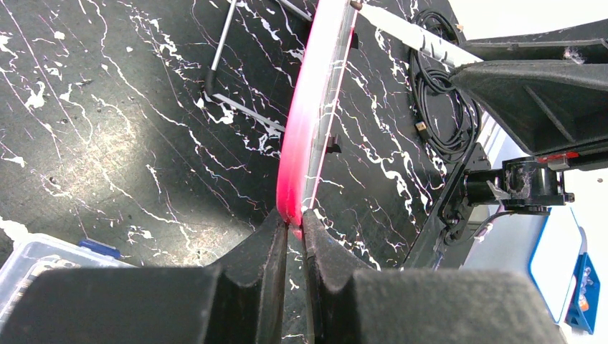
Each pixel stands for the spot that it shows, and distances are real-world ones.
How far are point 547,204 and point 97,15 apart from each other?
0.58m

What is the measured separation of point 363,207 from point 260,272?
0.35 m

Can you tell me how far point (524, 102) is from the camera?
17.2cm

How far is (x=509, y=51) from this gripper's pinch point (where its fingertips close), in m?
0.14

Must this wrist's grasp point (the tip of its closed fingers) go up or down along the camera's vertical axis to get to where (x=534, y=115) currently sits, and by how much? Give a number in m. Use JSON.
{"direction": "up", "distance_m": 0.053}

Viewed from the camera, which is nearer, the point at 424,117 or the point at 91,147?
the point at 91,147

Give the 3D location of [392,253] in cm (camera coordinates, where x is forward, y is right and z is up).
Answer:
(44.0, 13.4, -11.1)

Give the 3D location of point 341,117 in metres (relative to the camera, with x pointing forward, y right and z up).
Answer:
(0.403, 0.056, 0.074)

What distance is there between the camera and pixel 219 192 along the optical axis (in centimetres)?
30.2

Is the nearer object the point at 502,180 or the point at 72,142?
the point at 72,142

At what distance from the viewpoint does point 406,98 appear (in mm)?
487

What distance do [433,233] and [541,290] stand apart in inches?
17.92

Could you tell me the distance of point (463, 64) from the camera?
0.17 metres

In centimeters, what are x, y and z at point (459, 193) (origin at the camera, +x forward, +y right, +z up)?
(54.1, 28.2, -3.2)

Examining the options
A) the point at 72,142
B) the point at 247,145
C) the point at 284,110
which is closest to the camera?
the point at 72,142

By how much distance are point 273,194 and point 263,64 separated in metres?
0.14

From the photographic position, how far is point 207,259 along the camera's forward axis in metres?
0.29

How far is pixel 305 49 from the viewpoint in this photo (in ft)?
1.24

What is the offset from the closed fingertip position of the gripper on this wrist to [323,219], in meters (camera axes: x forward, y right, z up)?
(0.224, 0.033, -0.036)

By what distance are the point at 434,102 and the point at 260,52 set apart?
1.108 ft

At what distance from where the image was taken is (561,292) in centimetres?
79.2

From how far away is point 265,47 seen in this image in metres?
0.34

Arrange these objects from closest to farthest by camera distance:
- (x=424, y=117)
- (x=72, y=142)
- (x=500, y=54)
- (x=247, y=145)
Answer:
(x=500, y=54) < (x=72, y=142) < (x=247, y=145) < (x=424, y=117)

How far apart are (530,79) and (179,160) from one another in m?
0.26

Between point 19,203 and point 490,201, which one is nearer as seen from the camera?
point 19,203

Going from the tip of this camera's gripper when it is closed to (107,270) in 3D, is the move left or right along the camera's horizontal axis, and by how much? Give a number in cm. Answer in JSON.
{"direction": "left", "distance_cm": 1.9}

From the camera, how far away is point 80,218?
0.24 m
